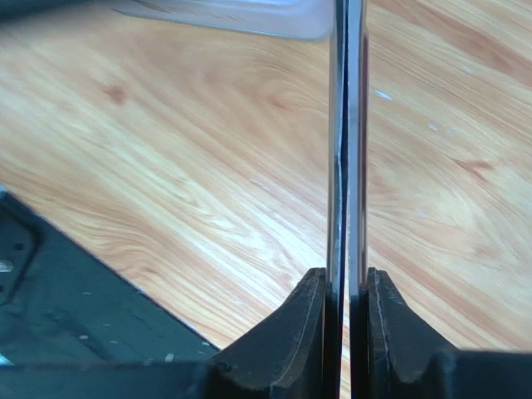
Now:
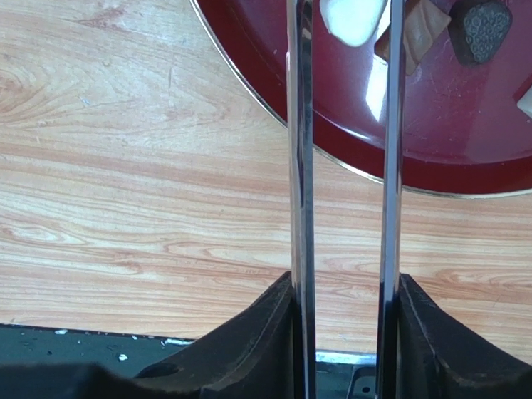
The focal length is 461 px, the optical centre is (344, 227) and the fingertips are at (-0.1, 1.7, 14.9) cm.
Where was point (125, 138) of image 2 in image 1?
[430, 252]
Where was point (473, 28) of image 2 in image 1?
out of view
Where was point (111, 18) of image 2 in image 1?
[478, 167]
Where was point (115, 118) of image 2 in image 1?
[432, 233]
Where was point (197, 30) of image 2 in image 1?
out of view
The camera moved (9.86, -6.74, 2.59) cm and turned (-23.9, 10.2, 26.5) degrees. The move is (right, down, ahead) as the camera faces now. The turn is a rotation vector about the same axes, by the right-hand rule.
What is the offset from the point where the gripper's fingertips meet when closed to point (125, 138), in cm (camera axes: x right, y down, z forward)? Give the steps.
Match in image 1: (430, 252)
Lens distortion: small
With the camera's turn undone = (430, 252) rotated by (23.9, -10.2, -26.5) degrees = (308, 34)
Shift in x = 308 - 125 = 183 px
Pixels from centre = 308 - 344 = -36 px
Depth = (focal length · move right - pixels from centre · move ahead) / shift = (461 · 9.86 - (-36) · 2.59) / 183 = (4545.46 - (-93.24)) / 183 = 4638.7 / 183 = 25.3 cm
Right of the camera = (x - centre x) · depth / focal length = (125 - 344) · 25.3 / 461 = -12.0 cm
Down from the camera = (y - centre y) · depth / focal length = (138 - 227) · 25.3 / 461 = -4.9 cm
From the fingertips = (right, down, depth) - fingertips = (-12.0, -4.9, 25.3) - (-0.1, 1.7, 14.9) = (-11.9, -6.6, 10.4) cm
Between the fingers? no
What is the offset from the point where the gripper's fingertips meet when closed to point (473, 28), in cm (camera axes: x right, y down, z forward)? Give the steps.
Match in image 1: out of view, so can't triangulate
Depth ≈ 21.7 cm
Right of the camera = (x - centre x) · depth / focal length = (473 - 344) · 21.7 / 461 = 6.1 cm
Down from the camera = (y - centre y) · depth / focal length = (28 - 227) · 21.7 / 461 = -9.4 cm
From the fingertips = (right, down, depth) - fingertips = (6.1, -9.4, 21.7) - (-0.1, 1.7, 14.9) = (6.2, -11.1, 6.8) cm
Between the fingers? no
